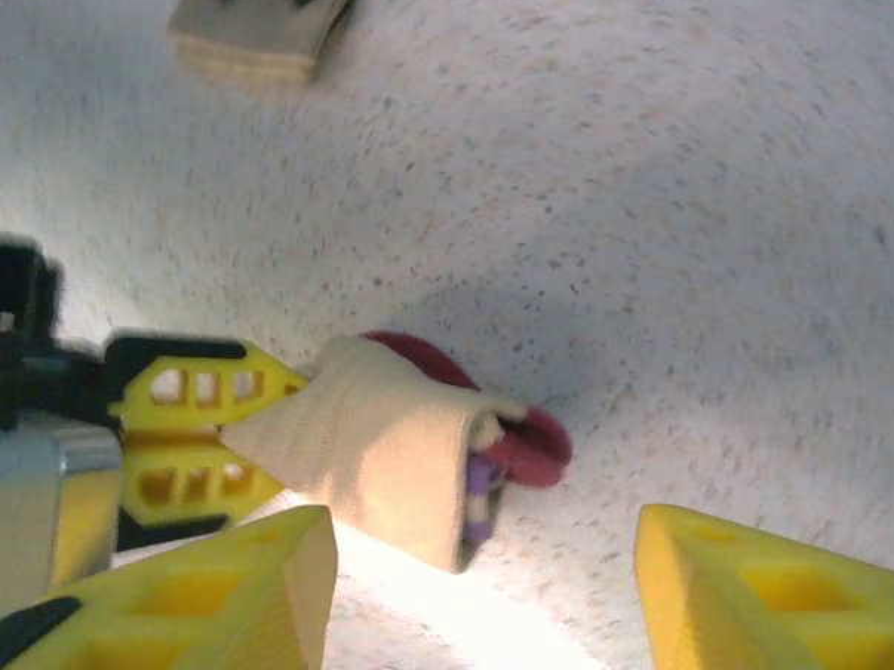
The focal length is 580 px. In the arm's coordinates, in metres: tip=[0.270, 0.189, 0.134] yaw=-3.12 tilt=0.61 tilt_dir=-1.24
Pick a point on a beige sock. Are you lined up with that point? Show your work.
Beige sock: pixel (374, 440)
Going straight down, the gripper lands at: (538, 473)
Offset right in the picture ~ -0.044 m
Offset up in the picture ~ 0.010 m
Picture right, in the arm's axes = (cos(yaw), sin(yaw)) = (cos(-3.12), sin(-3.12)) = (-1.000, -0.022)
Picture up, in the arm's axes = (-sin(yaw), cos(yaw)) = (0.022, -1.000)
Move = offset right * picture right + offset up * picture up = -0.044 * (-1.000, -0.022) + 0.010 * (0.022, -1.000) = (0.044, -0.009) m
Target = tip + move = (0.270, 0.189) + (0.044, -0.009) = (0.314, 0.180) m
Length of the move = sqrt(0.044**2 + (-0.009)**2) = 0.045 m
Lined up (within 0.02 m)? 0.045 >= 0.02, so no
